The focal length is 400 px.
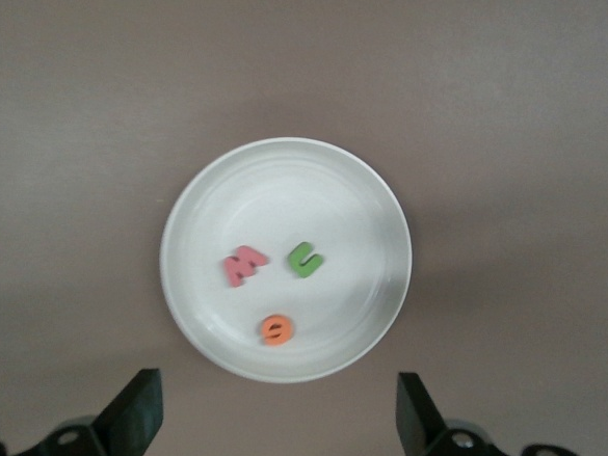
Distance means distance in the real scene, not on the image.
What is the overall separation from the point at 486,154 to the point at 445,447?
299 mm

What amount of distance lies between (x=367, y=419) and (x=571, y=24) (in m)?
0.390

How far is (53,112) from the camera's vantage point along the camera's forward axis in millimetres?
313

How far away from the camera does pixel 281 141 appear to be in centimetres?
30.9

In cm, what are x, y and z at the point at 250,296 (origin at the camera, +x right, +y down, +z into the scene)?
(-4.5, 5.8, 33.9)

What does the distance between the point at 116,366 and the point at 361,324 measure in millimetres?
213

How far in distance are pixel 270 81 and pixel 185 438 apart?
0.320 m

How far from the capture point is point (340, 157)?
315 millimetres

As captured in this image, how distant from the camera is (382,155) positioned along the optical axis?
339 millimetres

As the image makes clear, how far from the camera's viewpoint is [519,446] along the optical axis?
38.7cm

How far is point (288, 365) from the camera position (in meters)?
0.344

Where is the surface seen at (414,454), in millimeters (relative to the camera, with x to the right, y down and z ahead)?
(34, 70, 121)

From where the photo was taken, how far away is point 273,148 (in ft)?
1.027

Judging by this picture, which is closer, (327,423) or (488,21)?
(488,21)

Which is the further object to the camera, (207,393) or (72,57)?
(207,393)

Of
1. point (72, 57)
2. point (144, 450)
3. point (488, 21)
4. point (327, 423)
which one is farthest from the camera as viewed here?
point (327, 423)

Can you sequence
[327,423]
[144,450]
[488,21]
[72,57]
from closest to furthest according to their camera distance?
[144,450] < [72,57] < [488,21] < [327,423]

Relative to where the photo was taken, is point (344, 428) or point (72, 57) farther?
point (344, 428)

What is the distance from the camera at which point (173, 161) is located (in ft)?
1.067

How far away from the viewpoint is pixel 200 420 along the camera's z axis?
1.172 feet

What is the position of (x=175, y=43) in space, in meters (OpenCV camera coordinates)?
(-0.100, -0.144, 0.314)

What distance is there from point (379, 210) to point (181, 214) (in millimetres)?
157

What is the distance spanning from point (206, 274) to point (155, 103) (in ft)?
0.466
